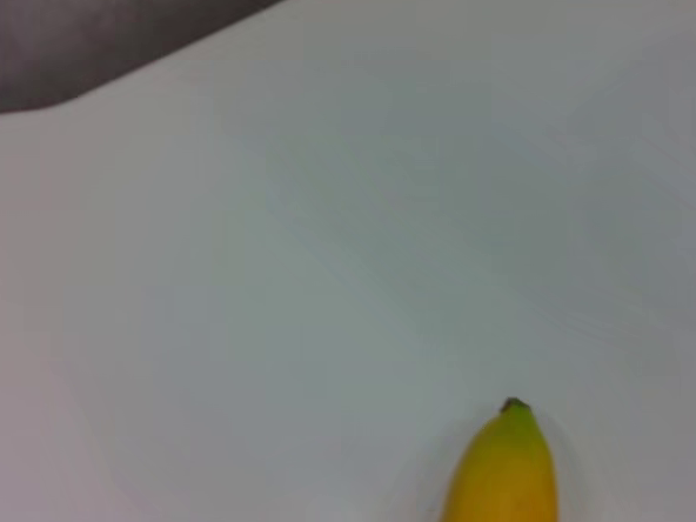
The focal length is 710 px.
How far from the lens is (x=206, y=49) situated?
42.5 cm

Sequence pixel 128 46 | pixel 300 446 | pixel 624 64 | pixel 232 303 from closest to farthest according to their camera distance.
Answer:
1. pixel 300 446
2. pixel 232 303
3. pixel 624 64
4. pixel 128 46

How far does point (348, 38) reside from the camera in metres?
0.417

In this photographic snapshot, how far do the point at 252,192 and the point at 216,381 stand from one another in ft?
0.343

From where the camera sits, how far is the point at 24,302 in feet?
1.044

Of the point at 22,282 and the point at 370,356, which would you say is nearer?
the point at 370,356

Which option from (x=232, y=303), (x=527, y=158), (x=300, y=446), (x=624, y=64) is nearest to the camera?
(x=300, y=446)

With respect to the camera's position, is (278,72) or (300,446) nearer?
(300,446)

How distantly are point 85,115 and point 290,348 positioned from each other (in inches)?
7.96

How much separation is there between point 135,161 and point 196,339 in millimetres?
121

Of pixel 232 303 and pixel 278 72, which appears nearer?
pixel 232 303

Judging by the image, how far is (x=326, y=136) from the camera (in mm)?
366

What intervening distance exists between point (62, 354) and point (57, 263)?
52 millimetres

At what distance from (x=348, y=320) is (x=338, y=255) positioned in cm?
3.5

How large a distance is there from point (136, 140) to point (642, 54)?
0.268 meters

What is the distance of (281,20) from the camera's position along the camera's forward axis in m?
0.436

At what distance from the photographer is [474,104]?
0.370 metres

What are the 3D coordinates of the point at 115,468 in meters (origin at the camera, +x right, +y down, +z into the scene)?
(-0.085, 0.077, 0.263)

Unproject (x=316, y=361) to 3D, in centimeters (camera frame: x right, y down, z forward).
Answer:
(-1.2, 4.0, 28.2)

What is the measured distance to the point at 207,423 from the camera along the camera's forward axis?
0.884 ft

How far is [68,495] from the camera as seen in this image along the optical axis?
258 millimetres

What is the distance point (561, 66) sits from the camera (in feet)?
1.249

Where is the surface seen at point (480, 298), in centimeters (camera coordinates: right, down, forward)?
(5.4, 1.5, 29.2)
